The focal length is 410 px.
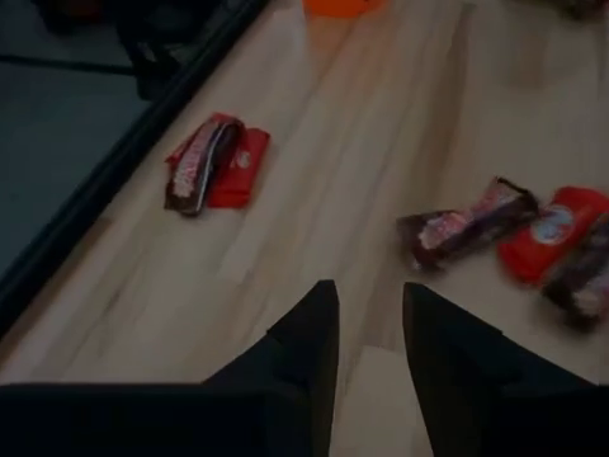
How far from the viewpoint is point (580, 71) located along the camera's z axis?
0.35 meters

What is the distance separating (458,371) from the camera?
2.65 inches

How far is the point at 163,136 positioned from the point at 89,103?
190.3 centimetres

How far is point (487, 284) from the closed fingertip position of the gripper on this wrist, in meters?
0.18

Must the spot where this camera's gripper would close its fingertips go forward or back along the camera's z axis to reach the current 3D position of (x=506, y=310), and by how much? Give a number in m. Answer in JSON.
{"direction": "forward", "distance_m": 0.138}

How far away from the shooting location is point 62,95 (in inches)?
83.04

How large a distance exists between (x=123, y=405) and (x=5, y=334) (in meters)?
0.35

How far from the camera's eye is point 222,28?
494mm

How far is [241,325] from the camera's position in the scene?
27.9cm

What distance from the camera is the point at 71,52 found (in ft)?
7.74

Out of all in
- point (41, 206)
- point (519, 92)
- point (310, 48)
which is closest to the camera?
point (519, 92)

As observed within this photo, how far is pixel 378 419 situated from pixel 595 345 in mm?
133

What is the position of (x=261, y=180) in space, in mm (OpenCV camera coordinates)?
(-35, -40, 354)

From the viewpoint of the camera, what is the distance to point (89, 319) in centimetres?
30.7

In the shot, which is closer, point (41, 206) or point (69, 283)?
point (69, 283)

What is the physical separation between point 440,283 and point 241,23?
1.341ft

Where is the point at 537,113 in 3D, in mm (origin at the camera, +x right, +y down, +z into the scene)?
(200, -99, 336)

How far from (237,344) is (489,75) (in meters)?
0.33

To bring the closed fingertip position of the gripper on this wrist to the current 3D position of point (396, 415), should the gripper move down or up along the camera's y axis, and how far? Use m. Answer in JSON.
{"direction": "down", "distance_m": 0.086}

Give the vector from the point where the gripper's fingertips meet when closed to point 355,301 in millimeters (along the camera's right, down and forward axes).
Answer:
(16, 29, 164)

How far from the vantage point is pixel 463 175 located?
314 mm

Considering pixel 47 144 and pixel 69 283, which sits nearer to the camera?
pixel 69 283

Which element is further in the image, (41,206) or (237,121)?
(41,206)

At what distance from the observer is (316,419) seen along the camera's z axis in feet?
0.23

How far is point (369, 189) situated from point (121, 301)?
0.20m

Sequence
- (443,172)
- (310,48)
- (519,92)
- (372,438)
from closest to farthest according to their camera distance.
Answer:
(372,438), (443,172), (519,92), (310,48)

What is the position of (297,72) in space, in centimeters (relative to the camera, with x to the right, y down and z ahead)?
(-0.6, -16.4, 43.7)
